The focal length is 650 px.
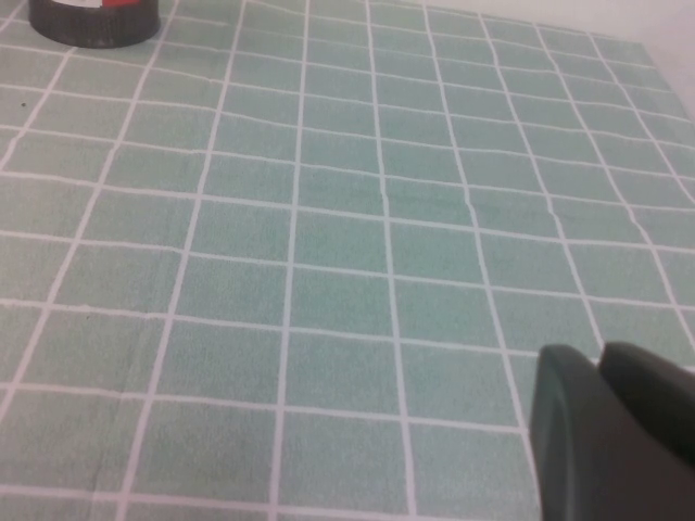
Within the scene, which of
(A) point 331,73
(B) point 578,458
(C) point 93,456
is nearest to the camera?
(B) point 578,458

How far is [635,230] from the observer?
1.183 ft

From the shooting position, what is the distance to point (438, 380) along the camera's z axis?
0.260 meters

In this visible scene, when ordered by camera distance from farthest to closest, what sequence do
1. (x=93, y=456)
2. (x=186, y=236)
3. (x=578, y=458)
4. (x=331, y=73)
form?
(x=331, y=73)
(x=186, y=236)
(x=93, y=456)
(x=578, y=458)

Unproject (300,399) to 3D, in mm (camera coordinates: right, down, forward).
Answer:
(-14, 49, 241)

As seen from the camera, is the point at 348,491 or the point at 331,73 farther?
the point at 331,73

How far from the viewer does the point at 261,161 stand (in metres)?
0.346

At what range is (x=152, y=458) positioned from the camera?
214 mm

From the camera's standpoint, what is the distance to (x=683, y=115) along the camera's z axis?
487 mm

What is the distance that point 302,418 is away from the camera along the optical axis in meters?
0.235

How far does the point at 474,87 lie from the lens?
453 mm

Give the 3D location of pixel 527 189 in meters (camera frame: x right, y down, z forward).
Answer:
(0.107, -0.044, 0.371)

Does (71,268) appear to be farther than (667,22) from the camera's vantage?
No

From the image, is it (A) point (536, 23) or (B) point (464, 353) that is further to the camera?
(A) point (536, 23)

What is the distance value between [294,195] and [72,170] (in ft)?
0.348

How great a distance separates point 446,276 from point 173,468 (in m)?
0.152

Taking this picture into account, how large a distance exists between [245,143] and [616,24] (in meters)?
0.371

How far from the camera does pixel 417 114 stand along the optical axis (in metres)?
0.412

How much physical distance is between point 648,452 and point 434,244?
0.247 metres

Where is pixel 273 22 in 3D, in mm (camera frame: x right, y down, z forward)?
(-46, -176, 469)

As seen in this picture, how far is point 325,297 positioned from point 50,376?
0.110 metres

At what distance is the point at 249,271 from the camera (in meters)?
0.284
